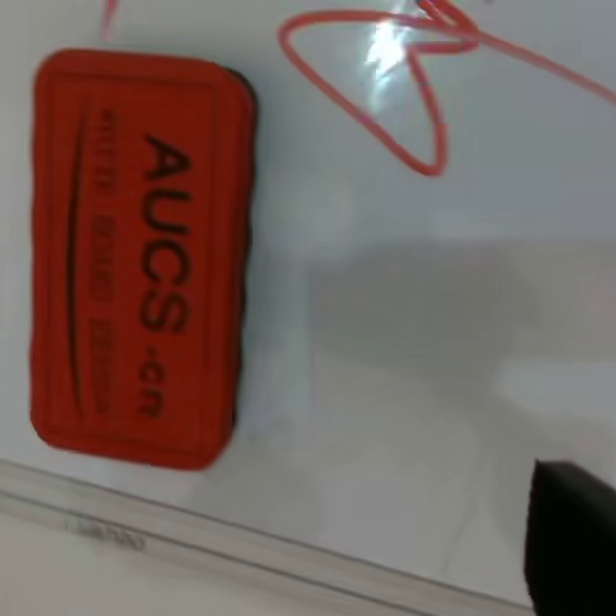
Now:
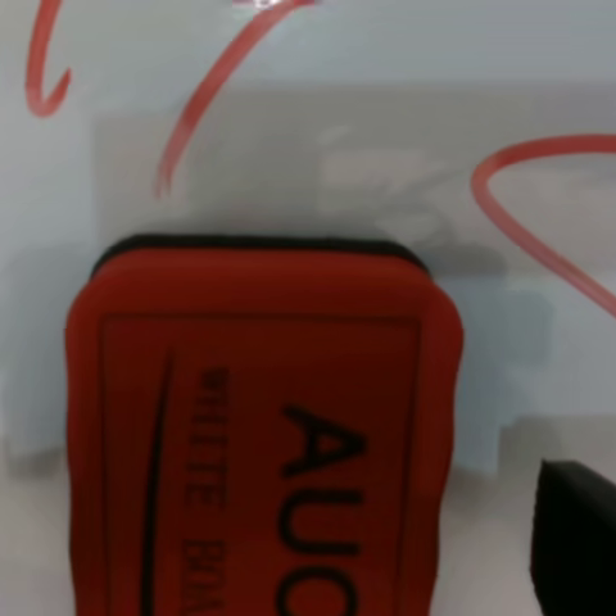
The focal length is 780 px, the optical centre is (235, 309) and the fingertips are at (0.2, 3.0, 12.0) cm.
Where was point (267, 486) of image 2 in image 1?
[136, 185]
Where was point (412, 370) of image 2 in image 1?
[213, 118]
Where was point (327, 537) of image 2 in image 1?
[171, 221]
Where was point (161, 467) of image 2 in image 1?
[78, 167]
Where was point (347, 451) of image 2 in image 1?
[180, 166]
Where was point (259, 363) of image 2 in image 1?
[132, 107]
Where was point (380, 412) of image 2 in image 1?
[197, 143]
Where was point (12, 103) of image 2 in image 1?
out of view
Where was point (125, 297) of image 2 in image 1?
[58, 62]
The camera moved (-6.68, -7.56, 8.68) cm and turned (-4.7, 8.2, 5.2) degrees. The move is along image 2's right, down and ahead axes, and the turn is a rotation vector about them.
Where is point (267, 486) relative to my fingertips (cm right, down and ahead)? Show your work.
Same point in image 1: (136, 185)
Lens distortion: small
Without the rotation = (136, 185) rotated by (4.7, -8.2, -5.2) degrees = (3, 129)
Shift in y = 129 - 486 = -357 px
Pixels from centre = 129 - 309 = -180 px
Depth = (focal length · move down - pixels from centre · move ahead) / shift = (780 · (-7.56) - (-180) · 8.68) / (-357) = (-5896.8 - (-1562.4)) / (-357) = -4334.4 / (-357) = 12.1 cm
Right of the camera = (x - centre x) · depth / focal length = (267 - 235) · 12.1 / 780 = 0.5 cm
Down from the camera = (y - centre y) · depth / focal length = (486 - 309) · 12.1 / 780 = 2.7 cm
Offset = (right, down, depth) - fingertips = (0.5, 2.7, 12.1) - (0.2, 3.0, 12.0) = (0.3, -0.3, 0.1) cm
If I closed now, would that point be between the fingertips? yes
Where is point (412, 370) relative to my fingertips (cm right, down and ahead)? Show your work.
Same point in image 1: (213, 118)
Lens distortion: small
Without the rotation = (213, 118) rotated by (4.7, -8.2, -5.2) degrees = (77, 53)
Shift in x = 77 - 412 = -335 px
Pixels from centre = 77 - 235 = -158 px
Depth = (focal length · move right - pixels from centre · move ahead) / shift = (780 · (-6.68) - (-158) · 8.68) / (-335) = (-5210.4 - (-1371.44)) / (-335) = -3838.96 / (-335) = 11.5 cm
Right of the camera = (x - centre x) · depth / focal length = (412 - 235) · 11.5 / 780 = 2.6 cm
Down from the camera = (y - centre y) · depth / focal length = (370 - 309) · 11.5 / 780 = 0.9 cm
Offset = (right, down, depth) - fingertips = (2.6, 0.9, 11.5) - (0.2, 3.0, 12.0) = (2.4, -2.1, -0.5) cm
If I closed now, would that point be between the fingertips? no
